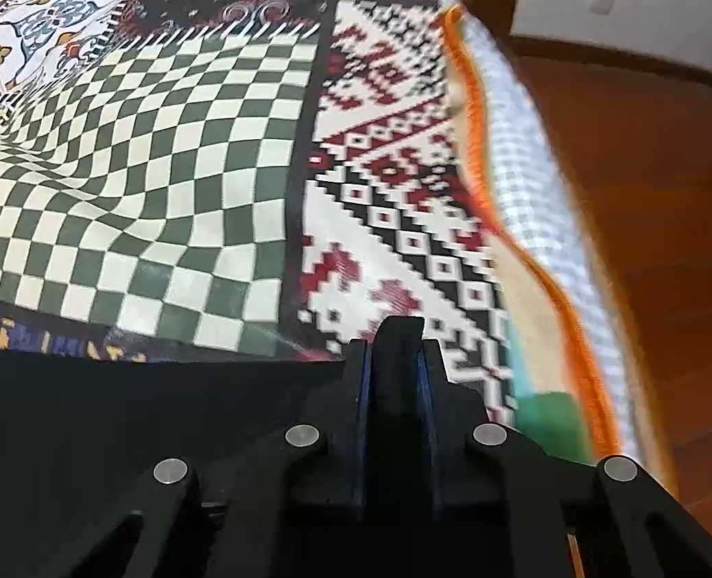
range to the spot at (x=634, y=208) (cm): 83.8
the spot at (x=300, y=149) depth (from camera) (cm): 17.4
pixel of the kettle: Not in frame
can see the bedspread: Yes
